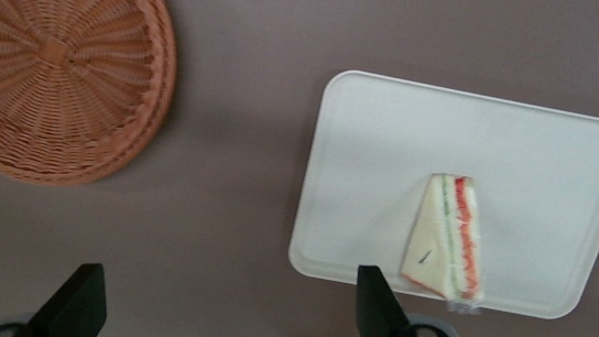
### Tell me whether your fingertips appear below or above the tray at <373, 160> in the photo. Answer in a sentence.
The fingertips appear below the tray at <373, 160> in the photo.

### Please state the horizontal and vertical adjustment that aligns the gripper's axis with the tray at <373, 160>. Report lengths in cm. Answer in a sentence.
It's 14.4 centimetres right and 3.9 centimetres down.

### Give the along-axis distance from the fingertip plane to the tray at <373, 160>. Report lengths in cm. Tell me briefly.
Roughly 34.9 centimetres.

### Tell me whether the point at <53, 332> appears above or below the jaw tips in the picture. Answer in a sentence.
In the picture, the point at <53, 332> is below the jaw tips.

